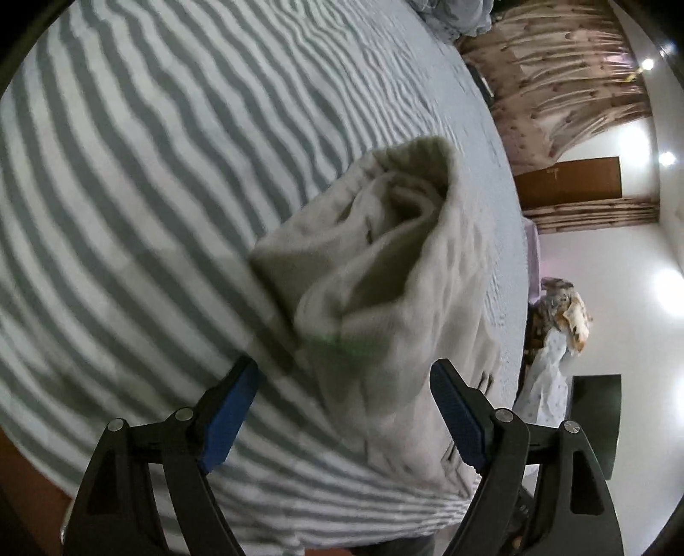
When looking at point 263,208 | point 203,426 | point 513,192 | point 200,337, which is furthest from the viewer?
point 513,192

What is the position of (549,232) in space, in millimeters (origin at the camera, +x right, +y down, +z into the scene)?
(3021, -802, 2876)

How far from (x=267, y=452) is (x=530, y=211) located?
13.199 ft

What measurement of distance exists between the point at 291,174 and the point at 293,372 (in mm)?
117

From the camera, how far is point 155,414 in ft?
0.285

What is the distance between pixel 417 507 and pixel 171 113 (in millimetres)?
489

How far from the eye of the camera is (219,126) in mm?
112

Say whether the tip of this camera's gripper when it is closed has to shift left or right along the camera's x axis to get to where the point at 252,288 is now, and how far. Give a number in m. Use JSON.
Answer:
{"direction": "left", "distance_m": 0.045}

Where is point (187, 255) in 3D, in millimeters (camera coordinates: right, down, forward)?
(-71, -15, 105)

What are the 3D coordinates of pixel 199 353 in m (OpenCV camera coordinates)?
(-0.066, 0.030, 0.107)

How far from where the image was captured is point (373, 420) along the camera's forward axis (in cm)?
12.7

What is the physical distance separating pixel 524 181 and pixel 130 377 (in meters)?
3.993

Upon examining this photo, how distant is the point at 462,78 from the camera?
65.0 centimetres

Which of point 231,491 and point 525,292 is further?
point 525,292

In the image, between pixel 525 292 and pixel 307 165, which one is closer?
pixel 307 165

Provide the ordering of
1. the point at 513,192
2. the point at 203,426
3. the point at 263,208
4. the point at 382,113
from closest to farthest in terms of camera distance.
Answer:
the point at 203,426, the point at 263,208, the point at 382,113, the point at 513,192

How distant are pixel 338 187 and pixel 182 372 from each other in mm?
138

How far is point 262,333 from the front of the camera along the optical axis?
0.131 meters

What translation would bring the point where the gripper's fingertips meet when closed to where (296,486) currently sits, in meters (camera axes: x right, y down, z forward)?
(-0.031, 0.103, 0.011)

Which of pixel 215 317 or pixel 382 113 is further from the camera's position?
pixel 382 113

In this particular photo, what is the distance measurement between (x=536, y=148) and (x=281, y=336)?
369.4cm

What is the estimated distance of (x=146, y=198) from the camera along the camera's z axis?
89mm

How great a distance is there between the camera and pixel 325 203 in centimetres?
15.1

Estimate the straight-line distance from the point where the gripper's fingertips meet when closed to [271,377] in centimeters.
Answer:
4.1

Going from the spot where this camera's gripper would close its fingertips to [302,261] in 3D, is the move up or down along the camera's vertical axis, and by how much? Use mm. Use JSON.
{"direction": "up", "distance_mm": 48}

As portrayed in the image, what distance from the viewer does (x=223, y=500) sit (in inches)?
4.12

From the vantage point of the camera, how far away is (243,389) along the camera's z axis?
9.6 centimetres
